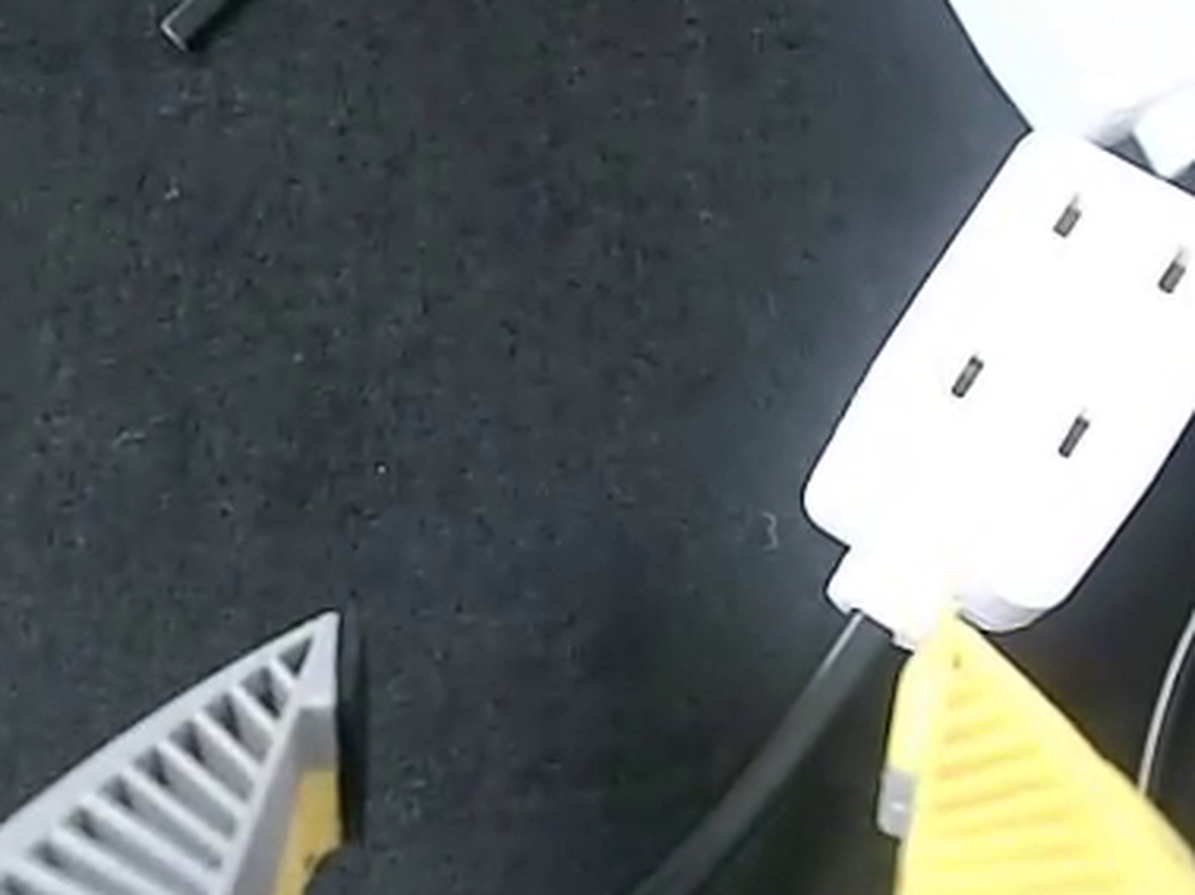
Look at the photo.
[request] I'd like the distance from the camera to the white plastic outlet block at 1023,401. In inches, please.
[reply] 6.0 in
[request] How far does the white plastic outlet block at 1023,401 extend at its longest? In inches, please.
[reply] 2.2 in
